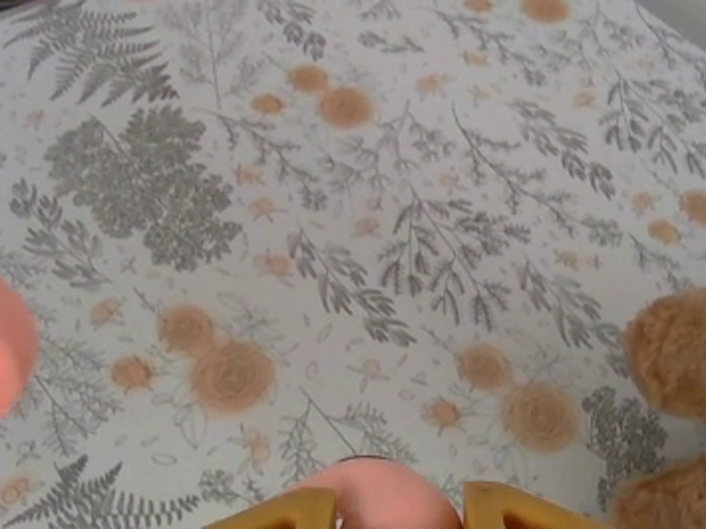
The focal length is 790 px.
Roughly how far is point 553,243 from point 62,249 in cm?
30.9

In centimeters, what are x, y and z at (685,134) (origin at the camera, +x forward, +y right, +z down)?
(55.6, 24.2, -9.5)

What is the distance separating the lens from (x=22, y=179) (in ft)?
1.72

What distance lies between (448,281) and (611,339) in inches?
4.07

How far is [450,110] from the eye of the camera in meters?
0.57

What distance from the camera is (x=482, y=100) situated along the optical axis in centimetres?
57.3

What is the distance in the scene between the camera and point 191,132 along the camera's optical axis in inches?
21.71

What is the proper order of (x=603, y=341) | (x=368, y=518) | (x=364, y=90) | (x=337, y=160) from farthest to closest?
(x=364, y=90)
(x=337, y=160)
(x=603, y=341)
(x=368, y=518)

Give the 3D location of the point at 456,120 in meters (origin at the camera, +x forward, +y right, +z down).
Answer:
(0.561, 0.075, -0.104)

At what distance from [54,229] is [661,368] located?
368 millimetres

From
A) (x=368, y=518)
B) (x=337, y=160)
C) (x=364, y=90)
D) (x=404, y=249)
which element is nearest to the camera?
(x=368, y=518)

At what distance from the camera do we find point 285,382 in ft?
1.46

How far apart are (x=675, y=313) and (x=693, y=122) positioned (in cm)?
26.4

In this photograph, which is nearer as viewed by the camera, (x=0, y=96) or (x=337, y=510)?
(x=337, y=510)

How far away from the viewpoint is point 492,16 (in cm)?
62.7

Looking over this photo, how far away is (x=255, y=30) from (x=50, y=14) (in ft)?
0.53

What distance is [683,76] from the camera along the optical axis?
590 millimetres

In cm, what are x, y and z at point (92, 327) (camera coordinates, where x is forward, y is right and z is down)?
(46.4, -15.1, 3.6)

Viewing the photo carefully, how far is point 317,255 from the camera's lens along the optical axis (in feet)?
1.62

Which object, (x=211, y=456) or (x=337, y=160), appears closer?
(x=211, y=456)

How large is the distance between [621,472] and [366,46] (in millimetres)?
363

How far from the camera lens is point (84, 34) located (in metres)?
0.61

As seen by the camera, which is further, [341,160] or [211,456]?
[341,160]
